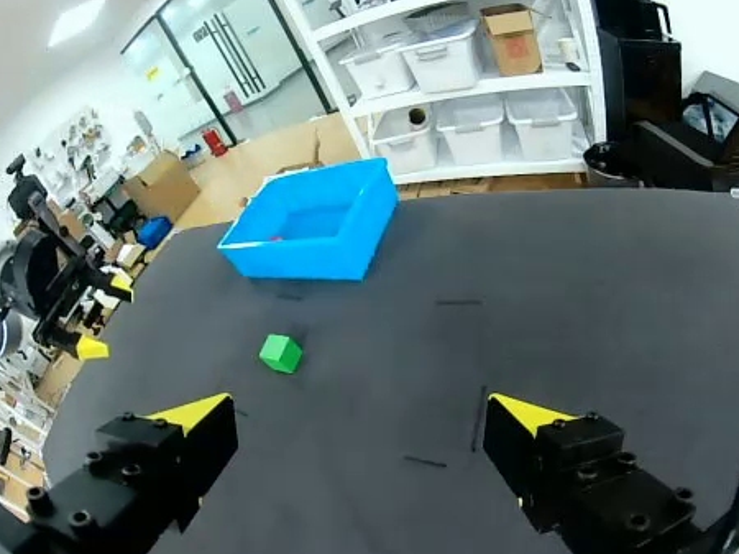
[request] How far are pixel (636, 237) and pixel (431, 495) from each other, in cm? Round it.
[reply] 33 cm
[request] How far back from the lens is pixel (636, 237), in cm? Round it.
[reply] 29 cm
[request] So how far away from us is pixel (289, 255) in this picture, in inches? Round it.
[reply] 17 in
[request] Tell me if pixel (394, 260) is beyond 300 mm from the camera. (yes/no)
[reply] yes
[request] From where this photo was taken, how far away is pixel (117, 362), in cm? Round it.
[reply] 53 cm
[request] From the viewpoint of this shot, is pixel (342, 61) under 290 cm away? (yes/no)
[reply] yes
